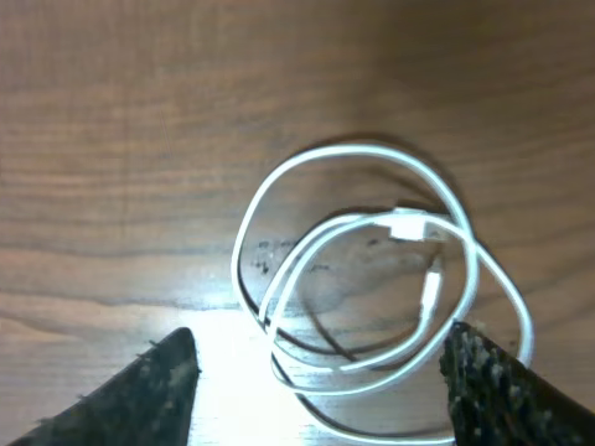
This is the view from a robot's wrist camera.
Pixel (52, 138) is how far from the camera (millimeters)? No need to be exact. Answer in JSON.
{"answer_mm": 201}
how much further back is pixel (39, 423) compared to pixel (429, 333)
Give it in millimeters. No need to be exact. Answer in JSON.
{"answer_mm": 37}
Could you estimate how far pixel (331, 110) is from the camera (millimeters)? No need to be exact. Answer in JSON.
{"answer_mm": 183}
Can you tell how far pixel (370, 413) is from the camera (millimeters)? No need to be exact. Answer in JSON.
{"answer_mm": 209}
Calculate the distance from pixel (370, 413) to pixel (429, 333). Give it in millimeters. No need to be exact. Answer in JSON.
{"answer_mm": 54}
